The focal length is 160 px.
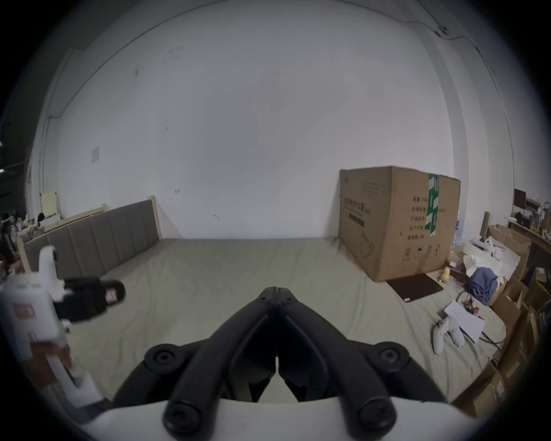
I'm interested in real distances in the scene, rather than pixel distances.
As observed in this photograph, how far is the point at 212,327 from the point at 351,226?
88.7 centimetres

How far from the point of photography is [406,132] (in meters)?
0.942

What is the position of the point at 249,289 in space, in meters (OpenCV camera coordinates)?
(-0.106, 0.281, 0.622)

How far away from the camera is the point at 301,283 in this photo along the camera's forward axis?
2.144 ft

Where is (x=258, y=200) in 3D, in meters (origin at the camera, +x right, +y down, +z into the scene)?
(-0.120, -0.147, 1.154)

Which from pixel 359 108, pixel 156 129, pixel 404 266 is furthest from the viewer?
pixel 156 129

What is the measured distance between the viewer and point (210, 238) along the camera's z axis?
4.073 ft

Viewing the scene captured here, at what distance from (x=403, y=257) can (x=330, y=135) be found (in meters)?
0.902

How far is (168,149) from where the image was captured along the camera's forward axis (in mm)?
1059

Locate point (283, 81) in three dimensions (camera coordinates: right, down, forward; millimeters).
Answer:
(64, -1018, 907)

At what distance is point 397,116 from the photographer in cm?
91.2

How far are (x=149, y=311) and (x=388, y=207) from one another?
997mm

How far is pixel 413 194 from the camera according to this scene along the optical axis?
0.499 m

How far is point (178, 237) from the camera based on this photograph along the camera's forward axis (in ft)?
4.109

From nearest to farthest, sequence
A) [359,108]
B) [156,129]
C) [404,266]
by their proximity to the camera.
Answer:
[404,266], [359,108], [156,129]

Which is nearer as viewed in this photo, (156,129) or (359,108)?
(359,108)

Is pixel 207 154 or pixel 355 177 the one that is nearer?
pixel 355 177

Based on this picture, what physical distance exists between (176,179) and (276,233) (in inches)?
35.68

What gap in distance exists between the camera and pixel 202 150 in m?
1.065

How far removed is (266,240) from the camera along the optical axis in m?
1.170

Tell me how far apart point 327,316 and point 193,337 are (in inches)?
16.78

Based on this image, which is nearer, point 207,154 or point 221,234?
point 207,154

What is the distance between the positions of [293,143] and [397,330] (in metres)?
1.151
